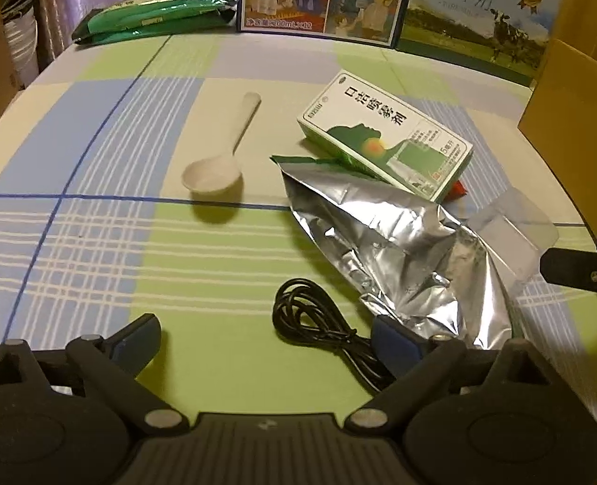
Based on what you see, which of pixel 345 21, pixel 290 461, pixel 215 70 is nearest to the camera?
pixel 290 461

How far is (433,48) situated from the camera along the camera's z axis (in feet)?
1.434

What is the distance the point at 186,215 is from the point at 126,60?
0.852 feet

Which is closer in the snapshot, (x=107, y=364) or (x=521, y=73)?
(x=107, y=364)

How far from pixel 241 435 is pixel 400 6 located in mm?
511

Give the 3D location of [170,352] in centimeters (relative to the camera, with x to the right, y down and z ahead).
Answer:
(-6.0, 5.3, 15.4)

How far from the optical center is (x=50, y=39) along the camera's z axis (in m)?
0.977

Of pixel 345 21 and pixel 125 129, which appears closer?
pixel 125 129

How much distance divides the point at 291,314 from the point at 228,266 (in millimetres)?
47

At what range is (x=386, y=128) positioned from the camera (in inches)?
8.72

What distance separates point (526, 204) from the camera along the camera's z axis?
0.268 meters

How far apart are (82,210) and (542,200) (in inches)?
15.05

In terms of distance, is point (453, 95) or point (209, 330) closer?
point (209, 330)

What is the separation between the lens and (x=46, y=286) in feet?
0.525

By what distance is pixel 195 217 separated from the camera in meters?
0.207

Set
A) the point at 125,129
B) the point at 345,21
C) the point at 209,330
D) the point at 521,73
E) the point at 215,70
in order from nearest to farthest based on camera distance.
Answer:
the point at 209,330, the point at 125,129, the point at 215,70, the point at 345,21, the point at 521,73

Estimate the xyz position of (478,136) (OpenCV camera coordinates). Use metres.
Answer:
(0.192, -0.109, 0.324)

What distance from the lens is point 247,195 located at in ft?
0.737

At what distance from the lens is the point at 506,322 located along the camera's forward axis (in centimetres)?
13.8

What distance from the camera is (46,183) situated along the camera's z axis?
20.5 centimetres

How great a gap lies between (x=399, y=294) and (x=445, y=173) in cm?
8.9

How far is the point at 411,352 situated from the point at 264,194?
149 millimetres

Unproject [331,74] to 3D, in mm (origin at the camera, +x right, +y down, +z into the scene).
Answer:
(39, -183, 353)
